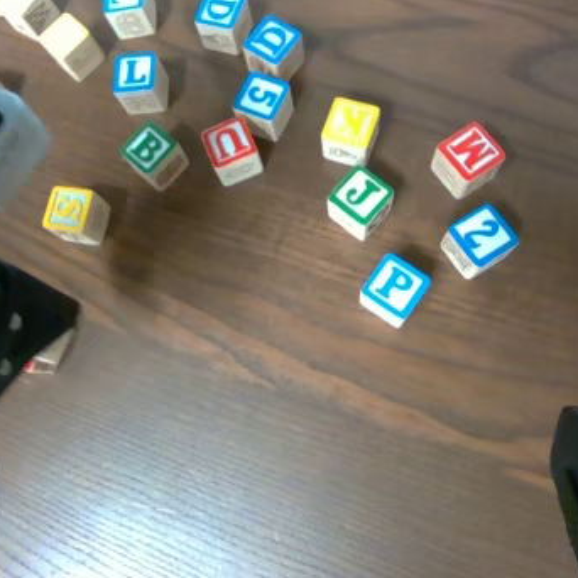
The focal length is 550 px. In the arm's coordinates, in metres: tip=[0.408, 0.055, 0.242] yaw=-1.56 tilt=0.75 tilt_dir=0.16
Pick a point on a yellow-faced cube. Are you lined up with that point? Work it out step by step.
Yellow-faced cube: pixel (76, 215)
Going straight down, the gripper lands at: (316, 452)
Error right in the picture: about -0.151 m
Error up in the picture: about 0.148 m
Picture right, in the arm's axes = (cos(yaw), sin(yaw)) = (cos(-1.56), sin(-1.56)) = (0.011, -1.000)
Picture up, in the arm's axes = (-sin(yaw), cos(yaw)) = (1.000, 0.011)
Move = error right * picture right + error up * picture up = -0.151 * (0.011, -1.000) + 0.148 * (1.000, 0.011) = (0.146, 0.153) m
Target = tip + move = (0.408, 0.055) + (0.146, 0.153) = (0.554, 0.208) m
Distance to move = sqrt(0.146^2 + 0.153^2) = 0.211 m
Lined up (within 0.02 m)? 0.211 >= 0.02, so no
